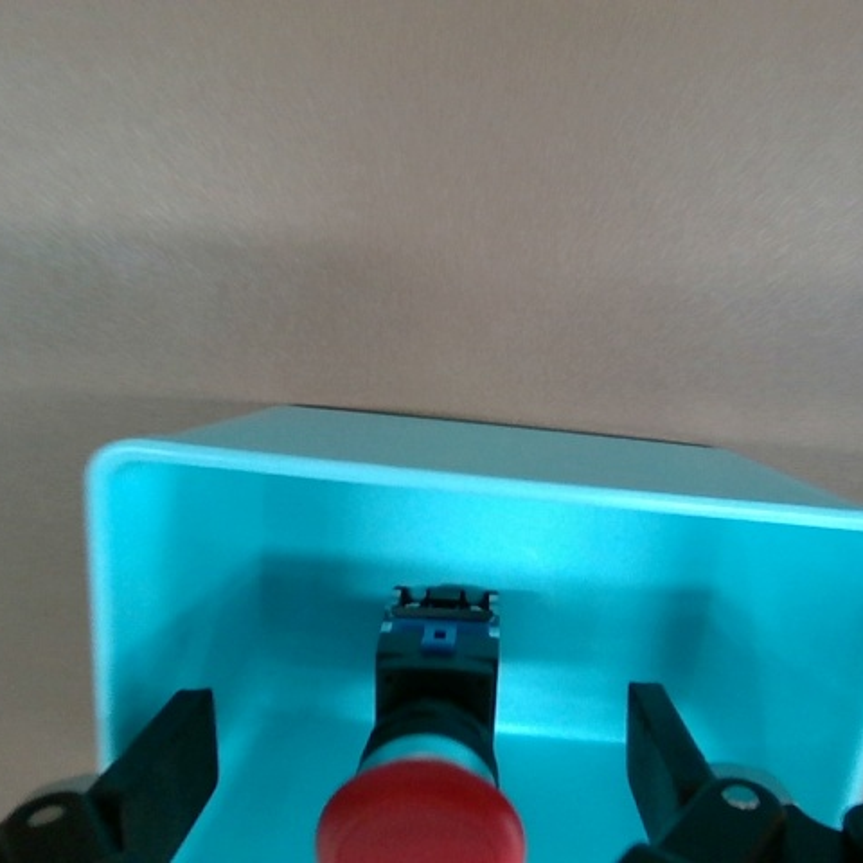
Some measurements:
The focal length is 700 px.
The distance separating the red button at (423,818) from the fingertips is 1.8 inches.
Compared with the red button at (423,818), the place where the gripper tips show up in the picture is higher.
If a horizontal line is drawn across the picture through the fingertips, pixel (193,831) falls below it.
